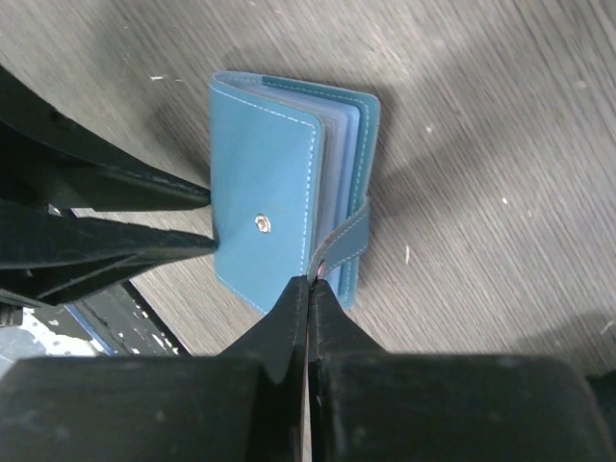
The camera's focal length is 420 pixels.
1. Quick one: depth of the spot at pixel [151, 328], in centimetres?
29.5 centimetres.
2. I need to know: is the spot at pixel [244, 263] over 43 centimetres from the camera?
No.
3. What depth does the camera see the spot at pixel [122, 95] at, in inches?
8.5 inches.
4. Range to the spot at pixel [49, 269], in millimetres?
175 millimetres.
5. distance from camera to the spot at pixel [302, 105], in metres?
0.157 metres.
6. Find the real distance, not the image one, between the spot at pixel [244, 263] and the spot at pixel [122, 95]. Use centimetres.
10.9 centimetres.
